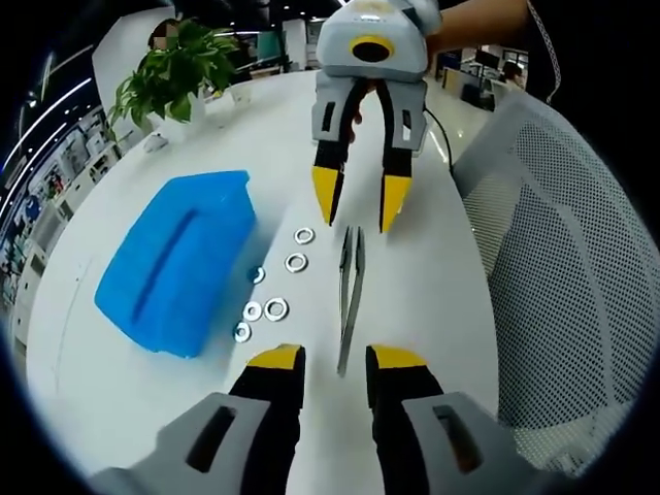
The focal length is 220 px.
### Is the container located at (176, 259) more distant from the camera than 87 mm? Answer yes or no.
yes

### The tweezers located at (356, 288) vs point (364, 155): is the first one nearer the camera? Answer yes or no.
yes

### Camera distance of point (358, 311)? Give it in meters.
0.15 m

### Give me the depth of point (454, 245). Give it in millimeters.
181 mm

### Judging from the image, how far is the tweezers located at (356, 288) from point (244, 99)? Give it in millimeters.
669 mm

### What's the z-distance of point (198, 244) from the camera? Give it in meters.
0.13 m

